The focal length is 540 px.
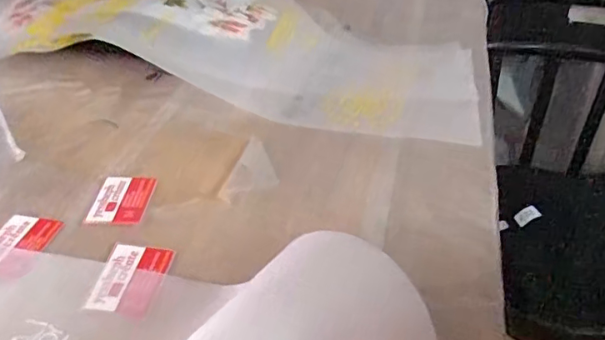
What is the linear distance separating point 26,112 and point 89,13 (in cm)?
12.4

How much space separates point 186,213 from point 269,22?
0.30 metres

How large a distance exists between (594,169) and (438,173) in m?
0.71

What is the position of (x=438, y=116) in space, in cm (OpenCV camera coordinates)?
(12.2, -4.8, 48.5)

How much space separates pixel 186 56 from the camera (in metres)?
0.50

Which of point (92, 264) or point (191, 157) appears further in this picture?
point (191, 157)

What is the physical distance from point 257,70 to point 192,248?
0.742 ft

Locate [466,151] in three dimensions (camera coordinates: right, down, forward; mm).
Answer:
(133, -15, 438)

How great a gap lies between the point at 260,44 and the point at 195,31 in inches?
2.64

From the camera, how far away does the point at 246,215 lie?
371 mm

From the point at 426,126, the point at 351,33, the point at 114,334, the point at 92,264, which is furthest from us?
the point at 351,33

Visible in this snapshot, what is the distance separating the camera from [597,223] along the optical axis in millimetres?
950

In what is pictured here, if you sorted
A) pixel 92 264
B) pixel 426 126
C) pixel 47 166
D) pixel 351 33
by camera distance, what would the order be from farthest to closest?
pixel 351 33, pixel 426 126, pixel 47 166, pixel 92 264

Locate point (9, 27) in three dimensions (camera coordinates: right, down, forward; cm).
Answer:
(-29.8, -14.5, 54.9)

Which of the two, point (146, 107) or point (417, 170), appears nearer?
point (417, 170)

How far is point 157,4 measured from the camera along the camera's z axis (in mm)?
566

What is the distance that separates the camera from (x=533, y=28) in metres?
0.91

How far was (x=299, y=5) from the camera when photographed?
2.221 ft

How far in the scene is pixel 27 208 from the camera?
375 mm

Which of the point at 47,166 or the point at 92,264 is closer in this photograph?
the point at 92,264

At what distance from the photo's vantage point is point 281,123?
47.6 cm

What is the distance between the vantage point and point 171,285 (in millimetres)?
325

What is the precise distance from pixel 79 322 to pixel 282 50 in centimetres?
34.9
